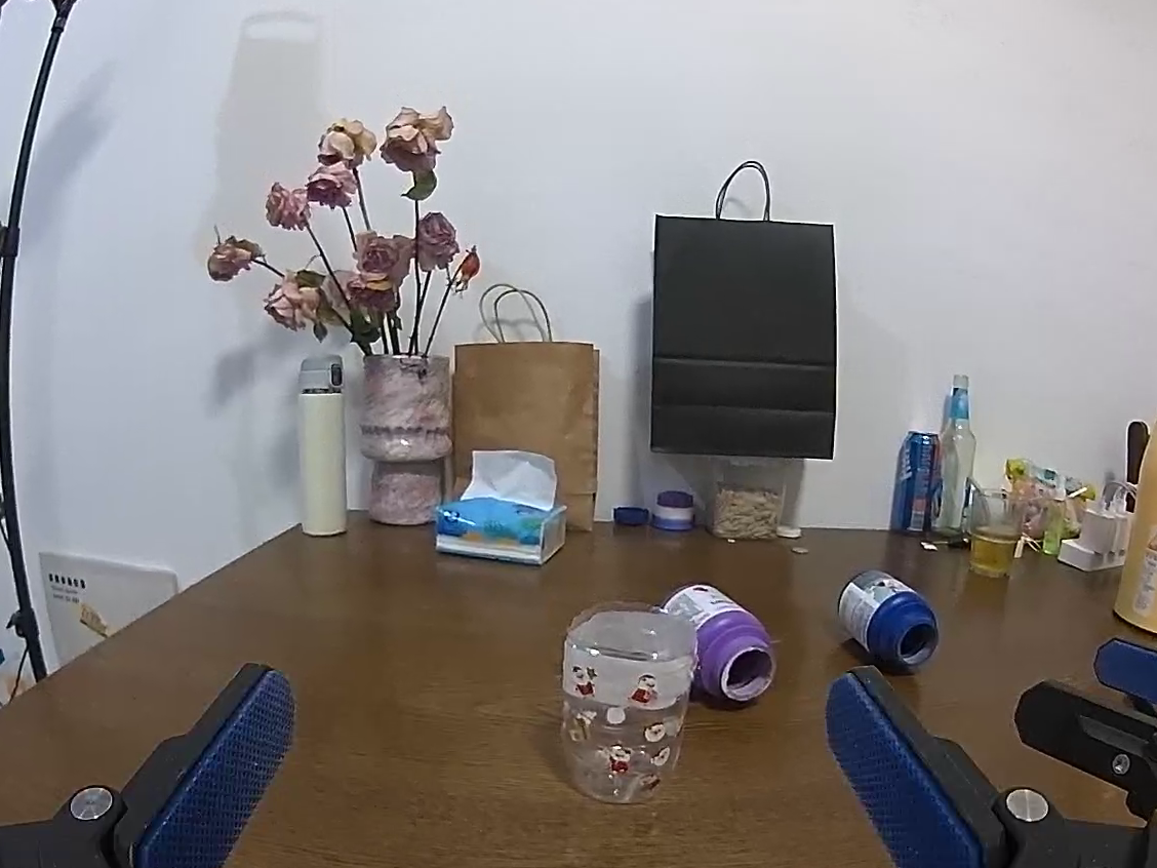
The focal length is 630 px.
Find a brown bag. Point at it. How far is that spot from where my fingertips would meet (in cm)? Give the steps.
Where the fingertips would meet: at (557, 650), depth ≈ 13.1 cm
Brown bag: at (519, 395), depth ≈ 89.8 cm
Forward = object depth − fingertip depth = 89.8 − 13.1 = 76.7 cm
Right of the fingertips ≈ -5.6 cm
Down from the fingertips ≈ -16.4 cm
Distance = √(forward² + right² + down²) = √(76.7² + (-5.6)² + (-16.4)²) = 78.6 cm
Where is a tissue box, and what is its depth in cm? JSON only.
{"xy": [490, 529], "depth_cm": 72.8}
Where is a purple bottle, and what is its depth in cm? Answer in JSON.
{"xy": [735, 649], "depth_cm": 38.8}
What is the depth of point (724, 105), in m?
0.86
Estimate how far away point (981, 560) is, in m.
0.70
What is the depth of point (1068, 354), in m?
0.89
